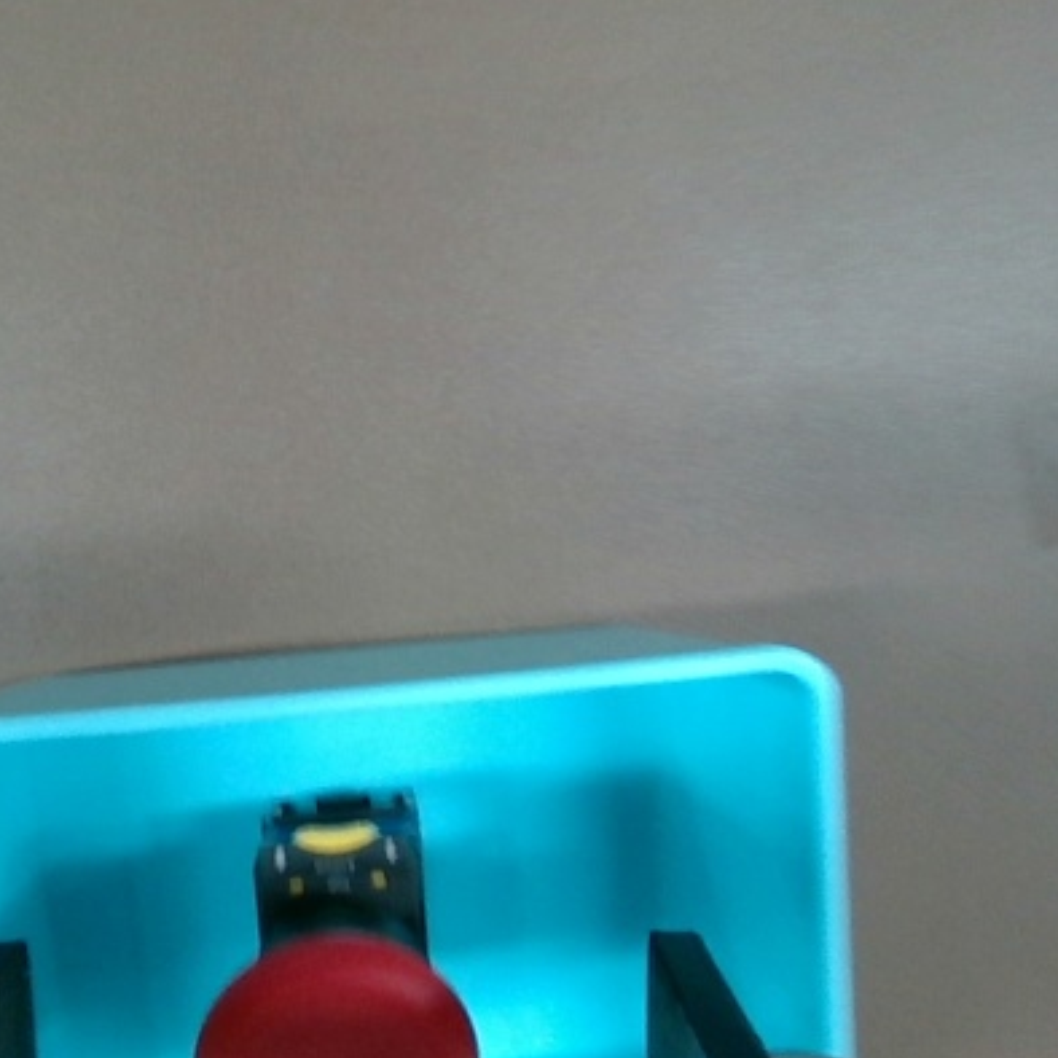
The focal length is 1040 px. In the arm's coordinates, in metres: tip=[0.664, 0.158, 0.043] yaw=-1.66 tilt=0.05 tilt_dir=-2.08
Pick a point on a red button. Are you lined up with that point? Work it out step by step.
Red button: pixel (337, 1053)
Going straight down, the gripper lands at: (345, 960)
Offset right in the image ≈ 0.000 m
Offset up in the image ≈ 0.004 m
Image right, in the arm's axes = (cos(yaw), sin(yaw)) = (cos(-1.66), sin(-1.66)) = (-0.089, -0.996)
Image up, in the arm's axes = (-sin(yaw), cos(yaw)) = (0.996, -0.089)
Move = offset right × image right + offset up × image up = 0.000 × (-0.089, -0.996) + 0.004 × (0.996, -0.089) = (0.004, 0.000) m
New position = tip + move = (0.664, 0.158) + (0.004, 0.000) = (0.668, 0.158) m
Length of the move = √(0.004² + 0.000²) = 0.004 m
Lined up (within 0.02 m)? 0.004 < 0.02, so yes
